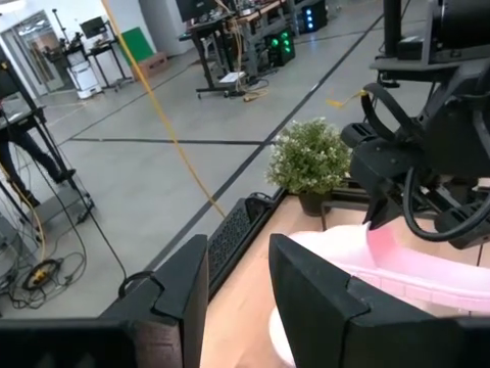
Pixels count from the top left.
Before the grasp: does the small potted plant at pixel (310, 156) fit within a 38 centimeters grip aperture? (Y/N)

Y

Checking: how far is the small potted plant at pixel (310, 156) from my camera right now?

about 25.5 inches

